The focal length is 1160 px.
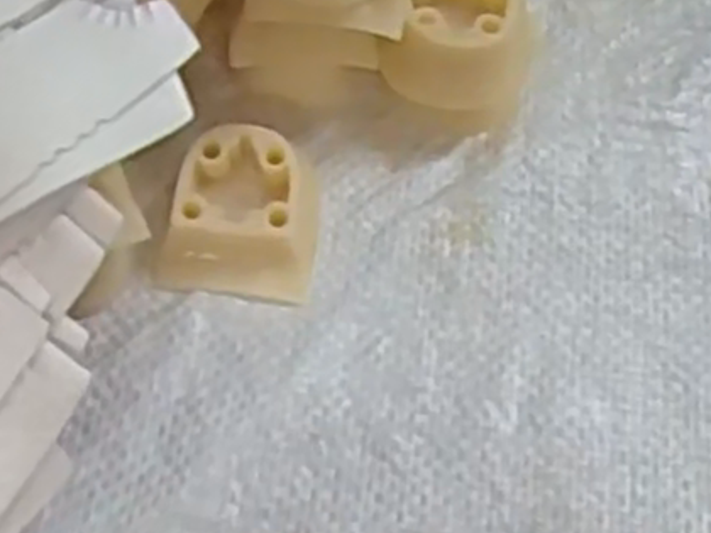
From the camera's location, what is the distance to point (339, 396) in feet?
0.92

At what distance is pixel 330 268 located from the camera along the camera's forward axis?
0.30 meters

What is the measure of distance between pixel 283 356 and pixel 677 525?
0.327 ft

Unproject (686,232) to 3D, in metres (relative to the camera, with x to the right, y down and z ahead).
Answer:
(0.086, -0.009, 0.304)

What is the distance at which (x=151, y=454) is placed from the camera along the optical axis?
273 millimetres

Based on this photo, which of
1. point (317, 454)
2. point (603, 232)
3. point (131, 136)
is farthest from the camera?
point (603, 232)

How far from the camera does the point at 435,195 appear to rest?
304 mm

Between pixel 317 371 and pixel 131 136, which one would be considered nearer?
pixel 131 136

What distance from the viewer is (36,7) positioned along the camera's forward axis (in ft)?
0.78

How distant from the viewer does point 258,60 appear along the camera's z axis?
302 millimetres

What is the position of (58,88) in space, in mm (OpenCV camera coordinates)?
(-59, -35, 230)

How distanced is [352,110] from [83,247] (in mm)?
103

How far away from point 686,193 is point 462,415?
0.09m

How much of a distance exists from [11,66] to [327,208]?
9.7 centimetres

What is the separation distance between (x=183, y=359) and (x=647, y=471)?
0.11 metres

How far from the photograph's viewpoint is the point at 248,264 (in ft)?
0.95

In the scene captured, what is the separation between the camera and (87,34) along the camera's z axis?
0.23 meters

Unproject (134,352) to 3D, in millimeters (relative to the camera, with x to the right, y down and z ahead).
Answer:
(-53, 21, 284)

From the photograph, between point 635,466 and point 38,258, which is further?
point 635,466

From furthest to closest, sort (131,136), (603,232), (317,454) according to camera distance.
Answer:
1. (603,232)
2. (317,454)
3. (131,136)

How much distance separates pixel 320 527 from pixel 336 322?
0.165ft

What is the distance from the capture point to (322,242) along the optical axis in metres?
0.30

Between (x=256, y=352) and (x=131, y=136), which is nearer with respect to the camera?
(x=131, y=136)
